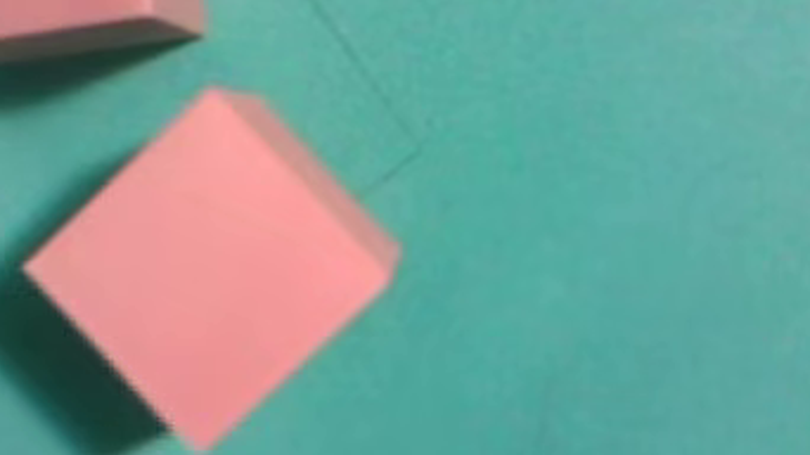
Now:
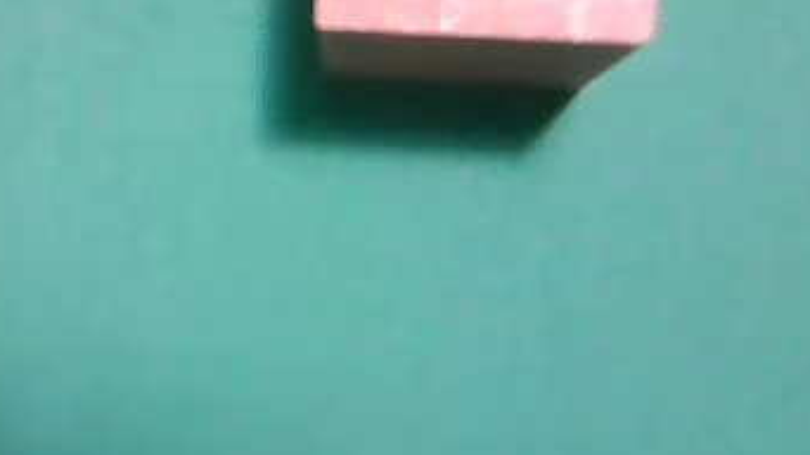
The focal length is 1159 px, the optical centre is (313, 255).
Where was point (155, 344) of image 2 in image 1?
out of view
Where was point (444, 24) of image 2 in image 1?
out of view
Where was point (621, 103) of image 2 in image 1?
out of view
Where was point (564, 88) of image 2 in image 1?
out of view
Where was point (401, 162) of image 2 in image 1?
out of view
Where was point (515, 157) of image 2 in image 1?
out of view
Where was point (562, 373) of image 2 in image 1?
out of view
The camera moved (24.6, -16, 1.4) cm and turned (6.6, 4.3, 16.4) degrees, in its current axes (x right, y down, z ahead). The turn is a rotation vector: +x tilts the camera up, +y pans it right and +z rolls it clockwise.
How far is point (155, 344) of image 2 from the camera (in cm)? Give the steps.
Match in image 1: out of view, so can't triangulate
Estimated depth: about 14.3 cm
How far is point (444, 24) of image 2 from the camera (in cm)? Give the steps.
Match in image 1: out of view, so can't triangulate
Estimated depth: about 11.4 cm
